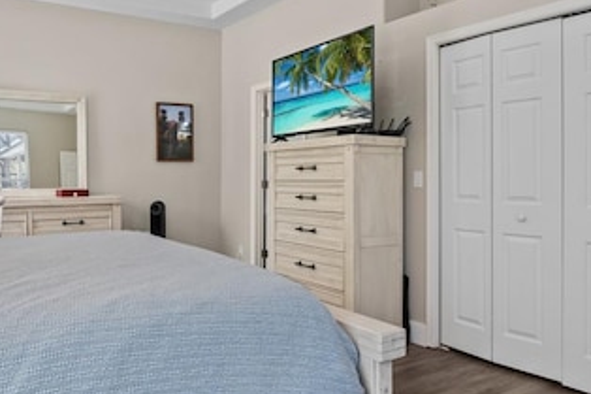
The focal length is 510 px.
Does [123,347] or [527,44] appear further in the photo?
[527,44]

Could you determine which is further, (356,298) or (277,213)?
(277,213)

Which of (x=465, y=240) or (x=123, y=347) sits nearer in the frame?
(x=123, y=347)

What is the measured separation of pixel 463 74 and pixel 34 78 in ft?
11.2

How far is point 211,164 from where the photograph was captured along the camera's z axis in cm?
536

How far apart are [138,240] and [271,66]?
96.7 inches

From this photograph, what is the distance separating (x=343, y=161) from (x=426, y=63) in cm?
88

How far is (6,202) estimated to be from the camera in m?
3.73

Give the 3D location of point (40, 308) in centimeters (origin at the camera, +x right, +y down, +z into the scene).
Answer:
(-61, 26, 115)

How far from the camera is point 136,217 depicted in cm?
486

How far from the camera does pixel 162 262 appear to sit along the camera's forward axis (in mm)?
1767

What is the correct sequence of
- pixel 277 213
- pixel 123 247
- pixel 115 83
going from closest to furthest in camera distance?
1. pixel 123 247
2. pixel 277 213
3. pixel 115 83

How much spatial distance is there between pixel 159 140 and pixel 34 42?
146 centimetres

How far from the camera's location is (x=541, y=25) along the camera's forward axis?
9.90 feet

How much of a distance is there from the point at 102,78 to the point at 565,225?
12.5ft

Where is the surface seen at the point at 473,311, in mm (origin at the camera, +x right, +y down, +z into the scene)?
(1045, 691, 3409)

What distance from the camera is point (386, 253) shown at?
349 centimetres

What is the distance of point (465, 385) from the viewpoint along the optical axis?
294 centimetres

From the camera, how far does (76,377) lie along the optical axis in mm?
1071

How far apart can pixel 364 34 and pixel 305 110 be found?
2.32ft

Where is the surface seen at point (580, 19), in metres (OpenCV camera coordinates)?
(1.42, -0.92, 2.88)

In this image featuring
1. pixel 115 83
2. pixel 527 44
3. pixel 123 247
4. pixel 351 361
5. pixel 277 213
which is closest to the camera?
pixel 351 361

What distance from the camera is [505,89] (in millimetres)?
3185
